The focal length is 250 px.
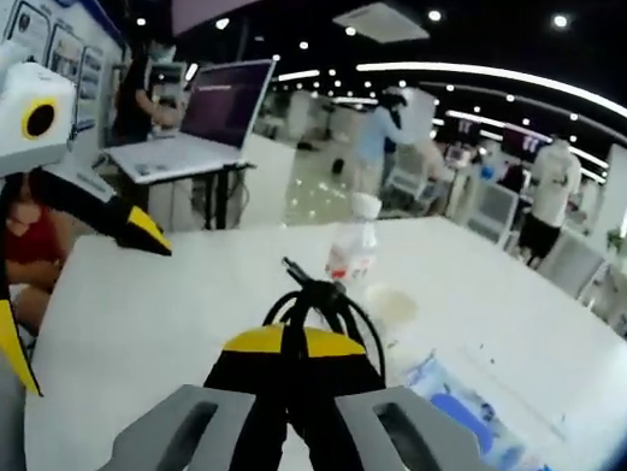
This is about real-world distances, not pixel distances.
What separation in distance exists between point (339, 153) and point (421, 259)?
4673 millimetres

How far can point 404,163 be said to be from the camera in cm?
274.0

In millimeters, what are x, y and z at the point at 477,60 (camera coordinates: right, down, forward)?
(2579, -2547, 2591)

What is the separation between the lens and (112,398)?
152mm

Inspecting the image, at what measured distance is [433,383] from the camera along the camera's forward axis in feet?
0.831

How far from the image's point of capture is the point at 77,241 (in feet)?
1.110

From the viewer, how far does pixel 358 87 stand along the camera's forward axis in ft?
14.370

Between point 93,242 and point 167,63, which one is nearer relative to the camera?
point 93,242

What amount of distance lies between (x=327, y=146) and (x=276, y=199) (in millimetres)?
3237

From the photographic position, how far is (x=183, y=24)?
49.9 cm

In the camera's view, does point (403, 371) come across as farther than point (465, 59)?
No

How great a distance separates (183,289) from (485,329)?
1.667 feet

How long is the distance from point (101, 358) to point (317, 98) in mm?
5157

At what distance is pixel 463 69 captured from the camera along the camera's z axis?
111.10 inches

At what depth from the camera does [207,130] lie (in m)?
0.580

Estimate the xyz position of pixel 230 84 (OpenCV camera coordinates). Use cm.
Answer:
(-20.3, -37.4, 53.3)

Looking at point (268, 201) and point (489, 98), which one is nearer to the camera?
point (268, 201)

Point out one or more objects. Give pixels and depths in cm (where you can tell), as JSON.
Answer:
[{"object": "looped black cable", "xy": [321, 298]}, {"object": "white table", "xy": [167, 317], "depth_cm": 27.8}, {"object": "paper cup", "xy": [390, 305], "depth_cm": 27.8}, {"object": "blue-and-white packet", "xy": [459, 413]}, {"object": "clear bottle", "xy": [353, 248]}]
